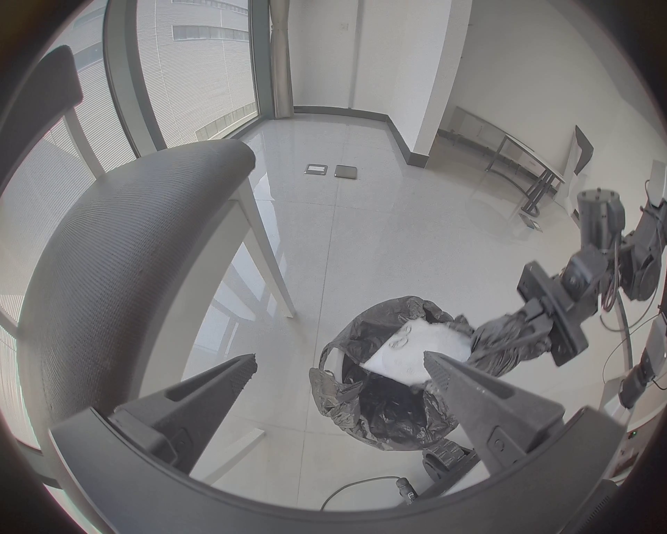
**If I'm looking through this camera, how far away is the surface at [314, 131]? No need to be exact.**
roughly 130 centimetres

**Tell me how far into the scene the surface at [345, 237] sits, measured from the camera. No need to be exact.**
roughly 67 centimetres

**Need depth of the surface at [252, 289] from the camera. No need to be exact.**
roughly 53 centimetres

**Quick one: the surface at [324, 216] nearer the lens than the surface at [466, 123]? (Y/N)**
Y

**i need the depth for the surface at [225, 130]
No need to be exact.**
roughly 109 centimetres

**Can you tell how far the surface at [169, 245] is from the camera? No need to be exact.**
roughly 8 centimetres

